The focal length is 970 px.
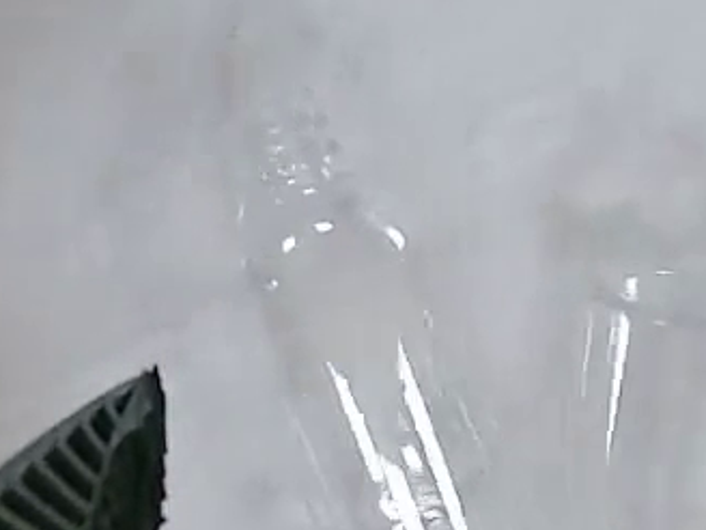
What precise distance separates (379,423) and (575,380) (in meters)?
0.047

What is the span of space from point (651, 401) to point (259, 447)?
0.305ft

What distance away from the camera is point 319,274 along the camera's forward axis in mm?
211

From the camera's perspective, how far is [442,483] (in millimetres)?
231

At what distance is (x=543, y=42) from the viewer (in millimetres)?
212

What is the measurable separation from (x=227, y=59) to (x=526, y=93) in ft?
0.214

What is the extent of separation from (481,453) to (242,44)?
0.108 meters

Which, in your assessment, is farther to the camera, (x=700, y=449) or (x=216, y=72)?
(x=700, y=449)

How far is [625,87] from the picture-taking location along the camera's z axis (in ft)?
0.720

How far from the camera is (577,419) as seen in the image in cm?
23.6

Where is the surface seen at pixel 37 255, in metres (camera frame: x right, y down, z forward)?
(-0.065, -0.002, 0.194)

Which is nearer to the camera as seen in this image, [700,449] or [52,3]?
[52,3]

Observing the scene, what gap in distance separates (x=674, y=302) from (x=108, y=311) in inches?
5.08

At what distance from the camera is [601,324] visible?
0.760 ft

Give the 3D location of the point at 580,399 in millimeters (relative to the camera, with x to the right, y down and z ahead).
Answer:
(52, 31, 235)

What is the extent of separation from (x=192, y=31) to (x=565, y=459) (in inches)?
5.17

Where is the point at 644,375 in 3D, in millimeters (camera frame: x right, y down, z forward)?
(67, 25, 238)

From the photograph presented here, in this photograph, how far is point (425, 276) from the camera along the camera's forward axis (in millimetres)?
217

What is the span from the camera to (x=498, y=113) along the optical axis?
8.39 inches

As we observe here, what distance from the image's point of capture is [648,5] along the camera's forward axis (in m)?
0.217
